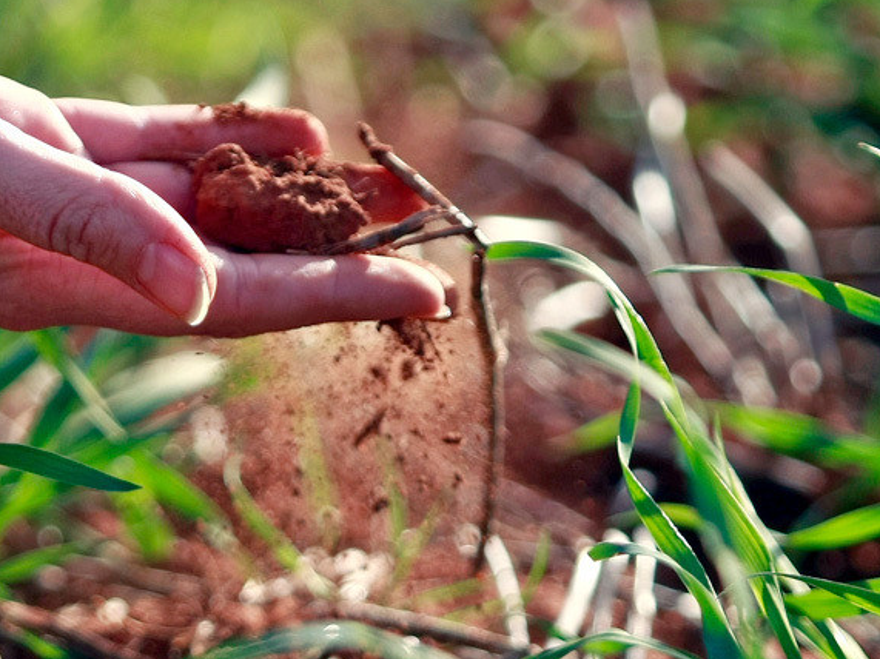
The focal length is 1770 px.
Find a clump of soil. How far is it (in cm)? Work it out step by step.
Position in the image: (275, 202)
Endpoints: (194, 190), (369, 217)
Size in the image = √((369 - 194)² + (217 - 190)²) = 177 px
Real size ≈ 4.3 cm
Distance = focal length · real size / size in the image = 1770 · 4.3 / 177 = 43.0 cm
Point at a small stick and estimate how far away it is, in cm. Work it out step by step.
Position in the image: (478, 301)
Endpoints: (369, 127), (486, 542)
Size in the image = √((486 - 369)² + (542 - 127)²) = 431 px
Real size ≈ 10.5 cm
Distance = focal length · real size / size in the image = 1770 · 10.5 / 431 = 43.1 cm
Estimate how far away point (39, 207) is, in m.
0.399
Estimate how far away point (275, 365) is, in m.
0.467
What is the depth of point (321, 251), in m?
0.427
